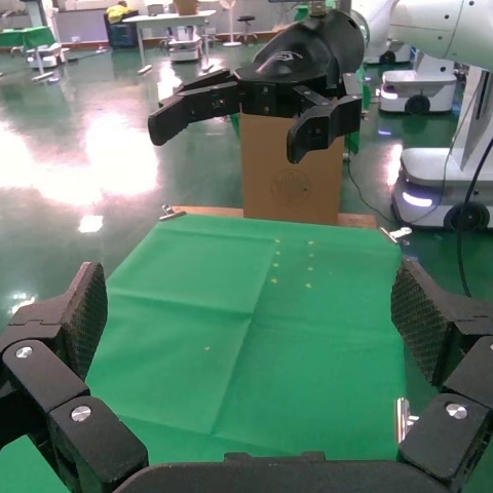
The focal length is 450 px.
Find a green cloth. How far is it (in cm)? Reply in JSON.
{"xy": [247, 364], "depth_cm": 76.8}
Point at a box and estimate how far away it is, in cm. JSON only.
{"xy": [293, 192], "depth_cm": 209.2}
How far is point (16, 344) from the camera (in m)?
0.110
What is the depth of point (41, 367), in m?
0.102
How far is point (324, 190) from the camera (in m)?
2.052
